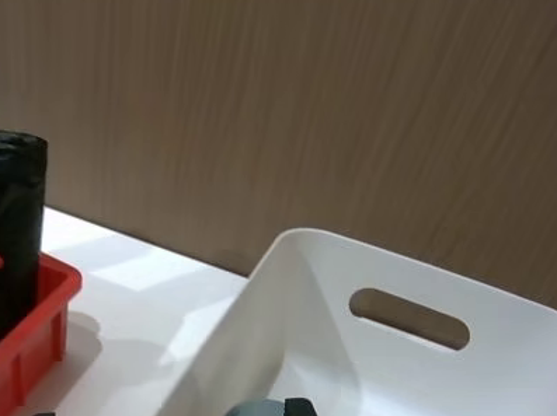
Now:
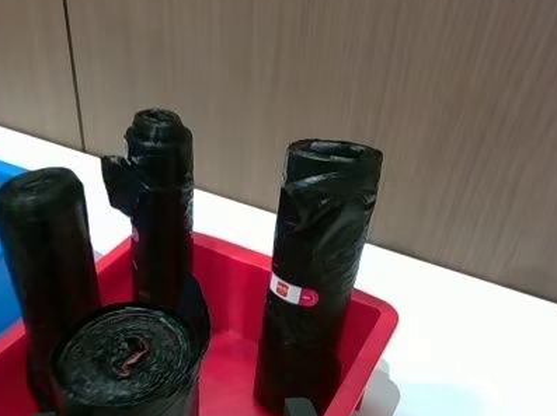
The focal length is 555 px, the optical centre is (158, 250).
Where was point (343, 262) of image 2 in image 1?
[19, 231]
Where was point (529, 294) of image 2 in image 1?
[231, 272]
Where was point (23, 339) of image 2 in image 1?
out of view
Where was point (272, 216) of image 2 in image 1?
hidden
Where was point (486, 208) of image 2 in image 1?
[193, 200]
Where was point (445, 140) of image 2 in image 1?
[159, 143]
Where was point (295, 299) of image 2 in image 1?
out of view
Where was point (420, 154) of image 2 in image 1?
[143, 154]
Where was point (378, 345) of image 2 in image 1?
[57, 301]
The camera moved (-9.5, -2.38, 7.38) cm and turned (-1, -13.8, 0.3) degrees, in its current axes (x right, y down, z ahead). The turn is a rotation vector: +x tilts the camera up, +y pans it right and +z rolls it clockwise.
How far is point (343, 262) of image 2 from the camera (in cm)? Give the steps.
Match in image 1: (19, 231)
Lens distortion: small
With the camera's turn undone = (19, 231) rotated by (1, 13.8, -0.3) degrees = (155, 222)
Disparity in x = 155 - 343 = -188 px
Pixels from centre = 155 - 158 = -3 px
Depth = (focal length * move right - pixels from centre * move ahead) / disparity = (555 * (-9.5) - (-3) * 7.38) / (-188) = (-5272.5 - (-22.14)) / (-188) = -5250.36 / (-188) = 27.9 cm
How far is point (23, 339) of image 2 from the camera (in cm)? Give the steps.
Match in image 1: out of view, so can't triangulate
Estimated depth ≈ 30.6 cm
